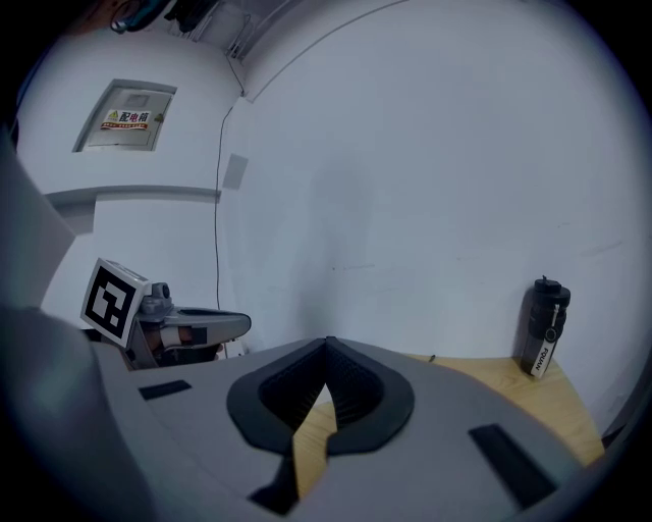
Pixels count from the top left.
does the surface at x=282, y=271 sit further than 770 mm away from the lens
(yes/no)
no
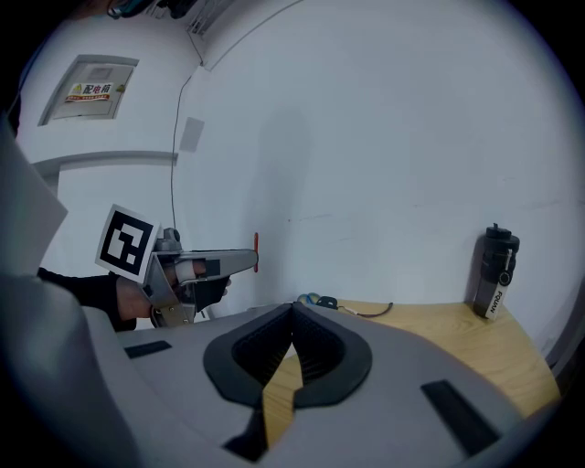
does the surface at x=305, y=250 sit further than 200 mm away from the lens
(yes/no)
yes
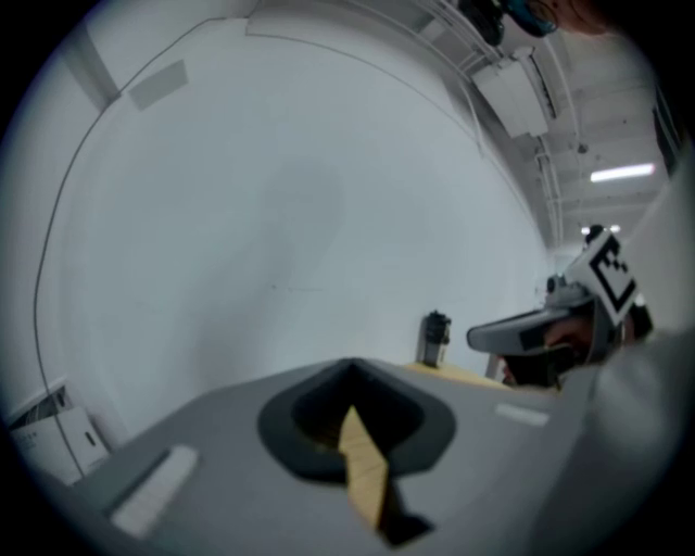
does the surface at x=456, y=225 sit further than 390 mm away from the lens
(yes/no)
yes
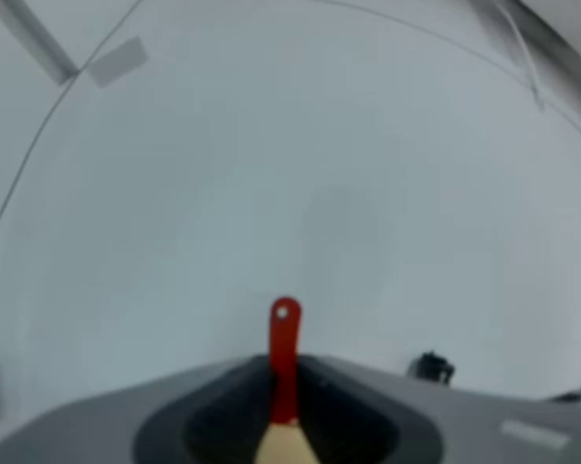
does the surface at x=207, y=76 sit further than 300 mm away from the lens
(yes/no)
yes
